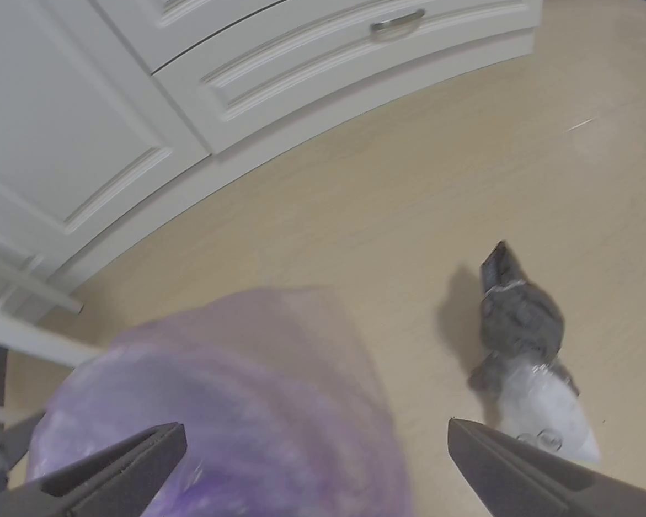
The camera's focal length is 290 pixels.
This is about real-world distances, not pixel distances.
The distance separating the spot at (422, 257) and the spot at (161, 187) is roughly 19 in.
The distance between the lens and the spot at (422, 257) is 15 in.
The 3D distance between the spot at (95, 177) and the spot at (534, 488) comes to 25 in.
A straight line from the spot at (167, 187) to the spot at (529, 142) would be 27 in long.
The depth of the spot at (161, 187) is 20 in.
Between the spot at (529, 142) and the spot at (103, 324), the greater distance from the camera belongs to the spot at (103, 324).
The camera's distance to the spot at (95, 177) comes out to 17 in.
